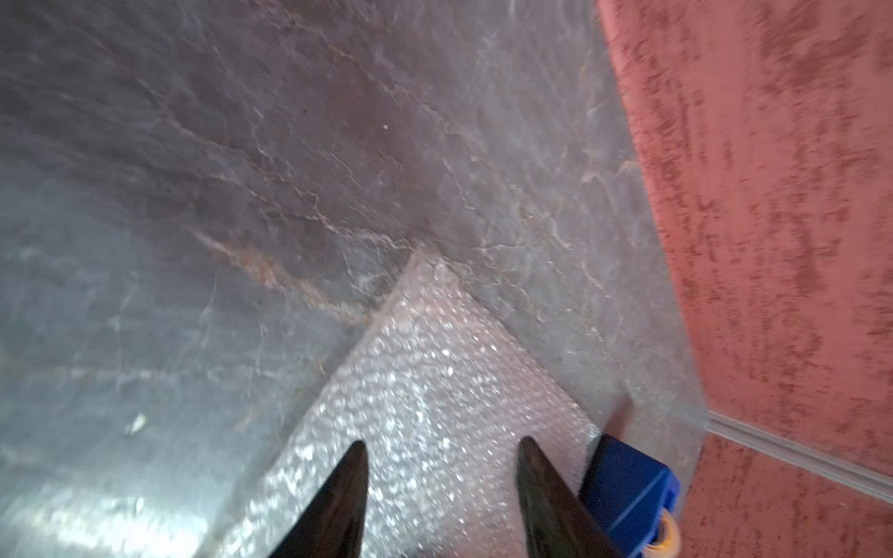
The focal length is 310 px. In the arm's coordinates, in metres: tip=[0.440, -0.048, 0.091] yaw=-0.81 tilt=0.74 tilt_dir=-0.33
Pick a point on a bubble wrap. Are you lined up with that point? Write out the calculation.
Bubble wrap: at (438, 390)
Spot straight below the gripper: (344, 363)
Offset right in the image ≈ 0.059 m
Offset up in the image ≈ -0.033 m
Image right, in the arm's axes = (cos(yaw), sin(yaw)) = (cos(-0.81), sin(-0.81)) = (0.689, -0.724)
Image up, in the arm's axes = (-sin(yaw), cos(yaw)) = (0.724, 0.689)
Move = offset right * image right + offset up * image up = 0.059 * (0.689, -0.724) + (-0.033) * (0.724, 0.689) = (0.017, -0.065) m
New position = tip + move = (0.440, -0.048) + (0.017, -0.065) = (0.457, -0.113) m
Distance to move = sqrt(0.017^2 + (-0.065)^2) = 0.067 m
Lined up (within 0.02 m)? 0.067 >= 0.02, so no
